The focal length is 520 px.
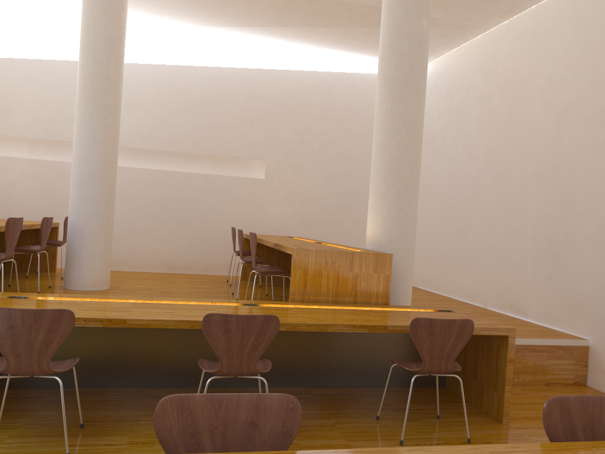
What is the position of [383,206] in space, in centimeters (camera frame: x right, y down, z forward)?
(68, -18, 441)

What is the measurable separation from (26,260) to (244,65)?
3824 millimetres

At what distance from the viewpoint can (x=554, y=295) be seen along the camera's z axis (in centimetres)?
474

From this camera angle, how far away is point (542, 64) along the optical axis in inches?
201

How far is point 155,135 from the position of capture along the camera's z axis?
277 inches

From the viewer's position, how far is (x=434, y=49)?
273 inches

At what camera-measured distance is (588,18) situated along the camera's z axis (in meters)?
4.56

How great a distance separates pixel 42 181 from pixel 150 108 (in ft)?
5.47

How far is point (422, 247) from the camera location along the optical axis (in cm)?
738

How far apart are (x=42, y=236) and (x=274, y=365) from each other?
102 inches

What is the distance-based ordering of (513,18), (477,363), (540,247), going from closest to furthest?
(477,363) < (540,247) < (513,18)

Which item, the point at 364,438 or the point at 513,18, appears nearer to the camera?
the point at 364,438

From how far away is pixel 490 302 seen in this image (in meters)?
5.70

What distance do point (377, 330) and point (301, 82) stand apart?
16.9 ft

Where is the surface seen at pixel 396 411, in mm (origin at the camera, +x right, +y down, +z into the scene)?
(605, 1186, 3365)

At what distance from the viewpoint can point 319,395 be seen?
3.59 meters

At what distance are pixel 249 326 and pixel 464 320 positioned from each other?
1205mm

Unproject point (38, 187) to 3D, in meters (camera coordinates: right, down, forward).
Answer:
(-3.38, -0.51, 6.72)

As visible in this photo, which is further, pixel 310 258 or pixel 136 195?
pixel 136 195

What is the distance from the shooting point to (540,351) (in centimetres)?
419

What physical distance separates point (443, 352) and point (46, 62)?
6.22 meters

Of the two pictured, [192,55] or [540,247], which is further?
[192,55]

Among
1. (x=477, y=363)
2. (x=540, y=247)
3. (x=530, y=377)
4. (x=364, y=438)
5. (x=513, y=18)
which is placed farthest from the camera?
(x=513, y=18)
